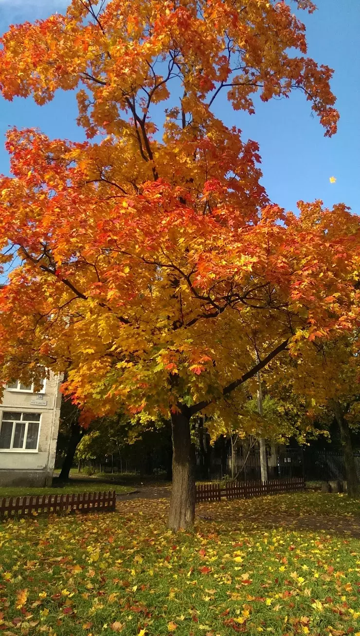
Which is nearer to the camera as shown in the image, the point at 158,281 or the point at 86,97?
the point at 158,281

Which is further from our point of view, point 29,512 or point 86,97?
point 29,512

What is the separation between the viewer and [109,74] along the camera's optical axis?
278 inches

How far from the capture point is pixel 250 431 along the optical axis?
364 inches

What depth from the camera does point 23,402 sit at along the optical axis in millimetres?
22688

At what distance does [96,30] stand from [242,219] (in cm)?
456

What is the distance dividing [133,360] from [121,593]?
370cm

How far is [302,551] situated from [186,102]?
8.53 meters

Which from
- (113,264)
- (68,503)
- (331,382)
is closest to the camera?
(113,264)

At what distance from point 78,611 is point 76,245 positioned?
473 cm

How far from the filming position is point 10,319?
7250 millimetres

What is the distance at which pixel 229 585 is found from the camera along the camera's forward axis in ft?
16.2

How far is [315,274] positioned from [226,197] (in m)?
2.68

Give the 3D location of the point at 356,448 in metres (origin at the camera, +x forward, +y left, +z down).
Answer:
(31.92, -13.84, 10.20)

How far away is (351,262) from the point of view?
282 inches

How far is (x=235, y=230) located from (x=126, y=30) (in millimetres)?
4801

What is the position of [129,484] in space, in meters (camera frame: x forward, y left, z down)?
(25.88, 3.19, 10.59)

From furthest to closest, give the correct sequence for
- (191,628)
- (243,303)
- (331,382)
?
(331,382) > (243,303) > (191,628)

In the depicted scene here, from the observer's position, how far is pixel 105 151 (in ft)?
27.2

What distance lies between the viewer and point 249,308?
830 centimetres

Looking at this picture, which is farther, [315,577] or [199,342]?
[199,342]

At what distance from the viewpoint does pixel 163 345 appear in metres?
6.35

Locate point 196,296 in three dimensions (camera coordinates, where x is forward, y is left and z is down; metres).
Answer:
(6.61, -0.27, -0.35)
